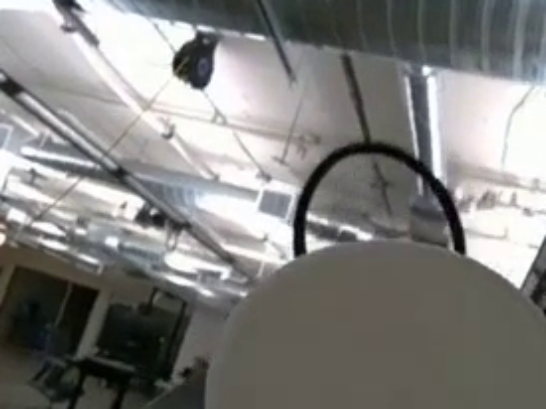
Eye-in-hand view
What's the z-distance of the surface at x=52, y=282 from the camera?
Options: 1014cm | 561cm
561cm

When you look at this picture and think about how far things are from the camera, which would you say is nearer, the surface at x=261, y=52 or the surface at x=118, y=165?
Options: the surface at x=261, y=52 | the surface at x=118, y=165
the surface at x=261, y=52

For this image, determine the depth of the surface at x=344, y=34.
Options: 130cm | 440cm | 809cm | 240cm
240cm

Given 1000cm, is the surface at x=106, y=290 nearer the camera than that?
Options: Yes | No
Yes

Please tell me whether the surface at x=455, y=276 or the surface at x=263, y=179 is farther from the camera.
Options: the surface at x=263, y=179 | the surface at x=455, y=276
the surface at x=263, y=179

